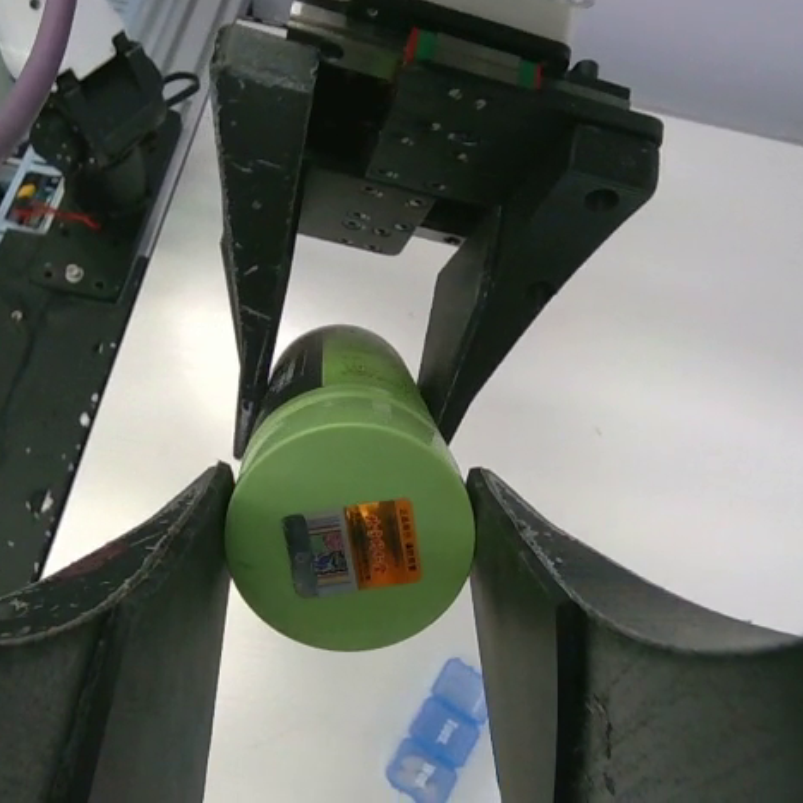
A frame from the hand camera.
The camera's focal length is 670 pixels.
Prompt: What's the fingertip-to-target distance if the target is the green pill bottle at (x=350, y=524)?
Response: ~1.9 centimetres

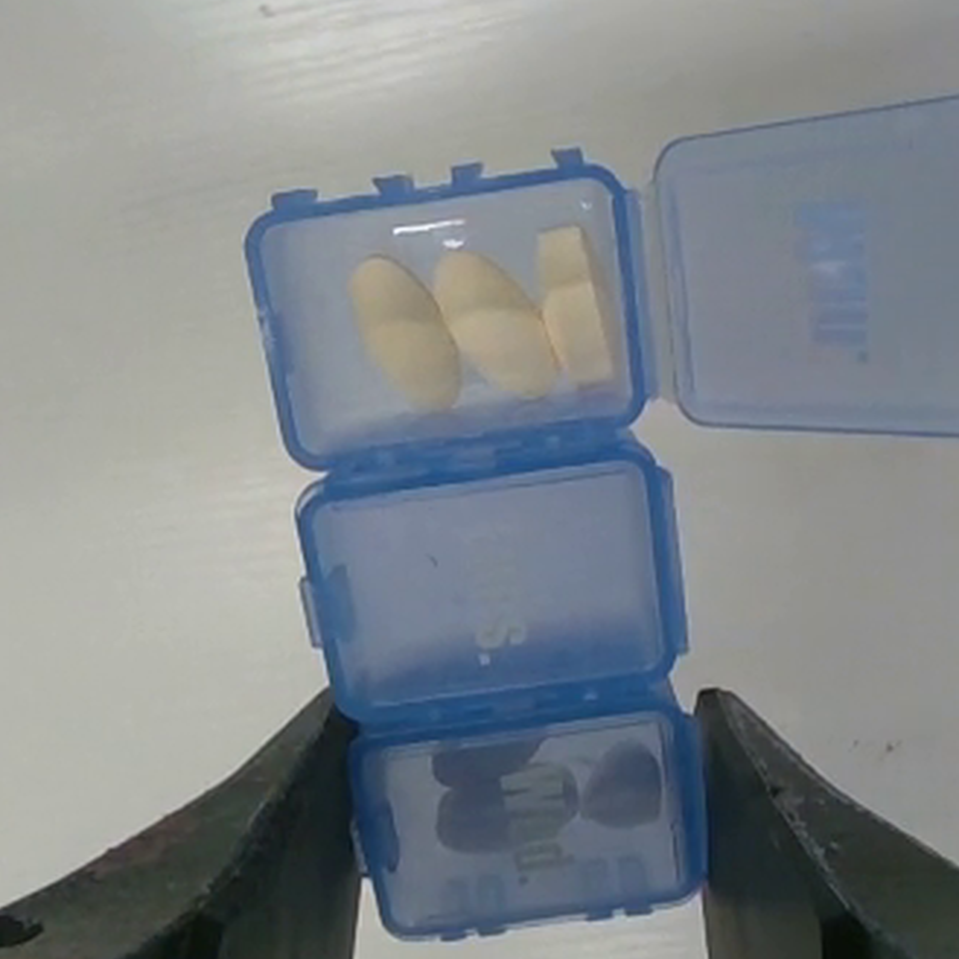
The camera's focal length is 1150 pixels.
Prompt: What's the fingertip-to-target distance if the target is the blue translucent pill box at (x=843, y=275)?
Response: ~6.6 centimetres

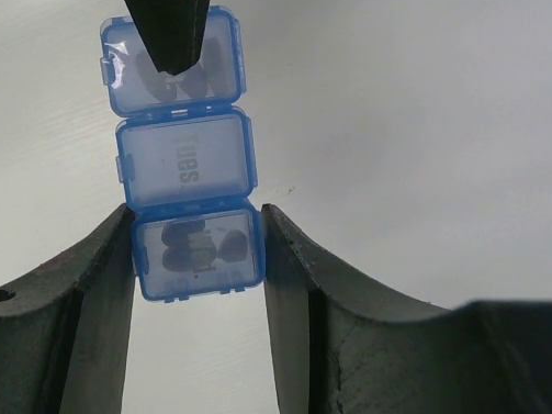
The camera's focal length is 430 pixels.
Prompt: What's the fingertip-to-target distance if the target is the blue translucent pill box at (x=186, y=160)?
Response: ~3.1 centimetres

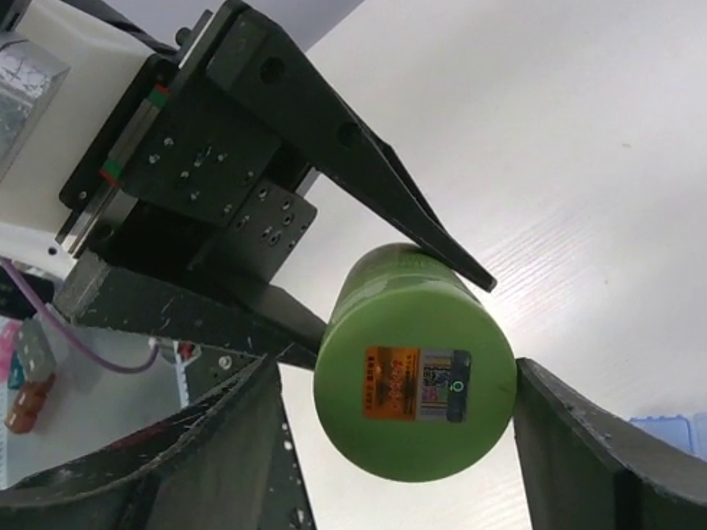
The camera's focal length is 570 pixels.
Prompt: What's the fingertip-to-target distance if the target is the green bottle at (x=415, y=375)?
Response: ~1.7 centimetres

